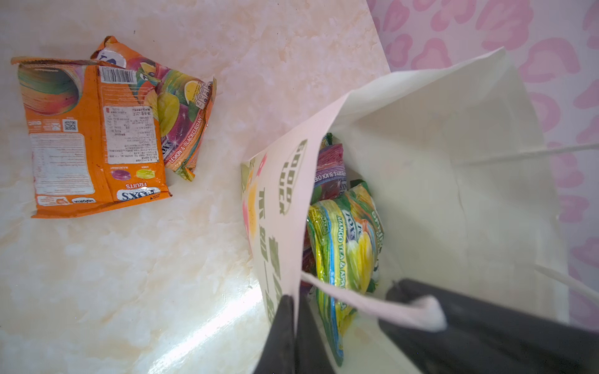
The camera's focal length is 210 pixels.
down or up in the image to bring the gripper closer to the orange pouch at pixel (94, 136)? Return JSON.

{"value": "up"}

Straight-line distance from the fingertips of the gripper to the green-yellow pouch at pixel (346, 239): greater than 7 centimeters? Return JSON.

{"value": true}

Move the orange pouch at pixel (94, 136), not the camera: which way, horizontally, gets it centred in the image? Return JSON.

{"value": "right"}

